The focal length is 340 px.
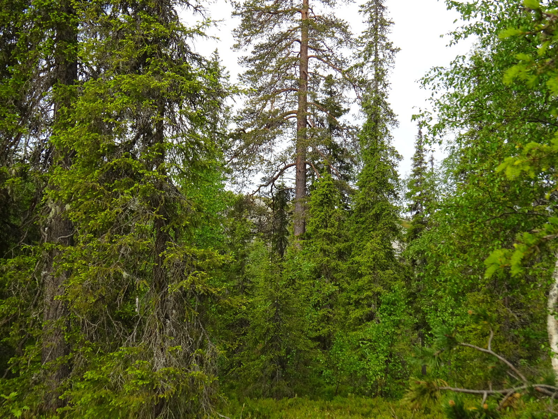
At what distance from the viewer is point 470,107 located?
309 inches

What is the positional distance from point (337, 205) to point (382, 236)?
7.84 feet

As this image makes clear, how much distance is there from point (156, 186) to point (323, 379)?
38.4 feet

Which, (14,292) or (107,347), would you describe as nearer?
(107,347)

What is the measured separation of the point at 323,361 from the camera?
13.8m

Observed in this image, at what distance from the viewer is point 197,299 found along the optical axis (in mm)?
7684

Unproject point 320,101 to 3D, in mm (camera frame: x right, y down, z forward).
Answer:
(2254, -5907, 18766)

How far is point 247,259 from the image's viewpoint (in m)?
15.9

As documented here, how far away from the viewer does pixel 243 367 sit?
39.8 feet

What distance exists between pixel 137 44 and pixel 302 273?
30.7ft

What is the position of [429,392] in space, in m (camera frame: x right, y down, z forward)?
(1.39, 1.70, 3.19)

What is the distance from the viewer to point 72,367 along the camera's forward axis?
891 cm

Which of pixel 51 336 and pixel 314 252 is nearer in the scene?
pixel 51 336

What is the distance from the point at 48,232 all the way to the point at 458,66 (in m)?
11.5

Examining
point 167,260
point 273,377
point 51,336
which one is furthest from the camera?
point 273,377

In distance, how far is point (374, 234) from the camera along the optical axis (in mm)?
15141

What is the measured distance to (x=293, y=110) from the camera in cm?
1631

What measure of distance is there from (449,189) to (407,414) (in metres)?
12.5

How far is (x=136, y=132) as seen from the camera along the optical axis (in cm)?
781

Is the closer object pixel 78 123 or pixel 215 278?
pixel 78 123

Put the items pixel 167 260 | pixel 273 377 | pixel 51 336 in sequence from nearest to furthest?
pixel 167 260, pixel 51 336, pixel 273 377

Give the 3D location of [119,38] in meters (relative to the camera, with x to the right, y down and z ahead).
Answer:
(-3.70, -3.95, 7.96)

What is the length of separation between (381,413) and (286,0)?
1785 centimetres
